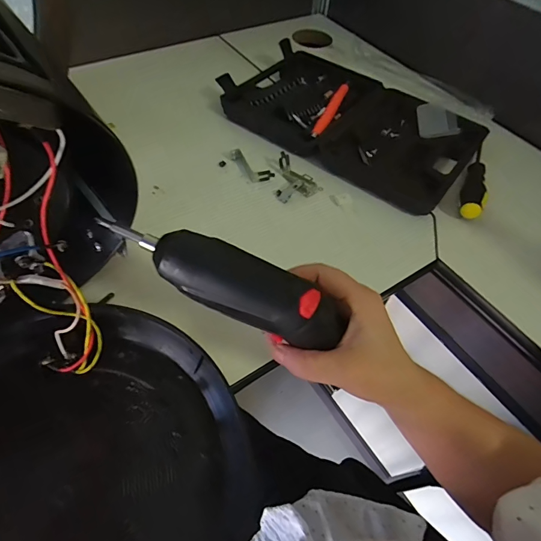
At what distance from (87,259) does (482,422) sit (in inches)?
14.90

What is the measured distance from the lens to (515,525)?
0.766 feet

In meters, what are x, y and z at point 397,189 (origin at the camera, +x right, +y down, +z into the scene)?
(0.164, -0.105, 0.483)

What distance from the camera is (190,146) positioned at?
517 millimetres

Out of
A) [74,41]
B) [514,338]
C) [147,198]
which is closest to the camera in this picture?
[514,338]

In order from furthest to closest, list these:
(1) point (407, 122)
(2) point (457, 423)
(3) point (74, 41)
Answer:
(3) point (74, 41), (1) point (407, 122), (2) point (457, 423)

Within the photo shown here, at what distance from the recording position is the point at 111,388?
1.010 ft

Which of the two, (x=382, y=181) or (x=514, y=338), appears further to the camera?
(x=382, y=181)

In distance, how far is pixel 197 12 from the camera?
839 mm

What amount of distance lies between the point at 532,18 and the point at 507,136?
0.17 metres

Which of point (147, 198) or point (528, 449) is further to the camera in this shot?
point (147, 198)

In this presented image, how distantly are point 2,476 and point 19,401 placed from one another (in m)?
0.05

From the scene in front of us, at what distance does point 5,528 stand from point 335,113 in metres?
0.58

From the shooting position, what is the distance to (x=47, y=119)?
8.19 inches

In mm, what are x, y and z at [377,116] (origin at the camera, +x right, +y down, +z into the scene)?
(163, -234, 566)

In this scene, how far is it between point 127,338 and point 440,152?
0.48 meters

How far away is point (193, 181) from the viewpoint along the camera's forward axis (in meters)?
0.48

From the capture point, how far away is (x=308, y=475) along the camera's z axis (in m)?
0.52

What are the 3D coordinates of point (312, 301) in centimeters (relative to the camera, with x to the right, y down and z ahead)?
(2.4, 1.8, 21.2)

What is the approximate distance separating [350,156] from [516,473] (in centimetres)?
38.6

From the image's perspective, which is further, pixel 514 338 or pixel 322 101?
pixel 322 101

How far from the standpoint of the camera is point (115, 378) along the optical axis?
1.022 feet

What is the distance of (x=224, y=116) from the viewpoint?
547 millimetres
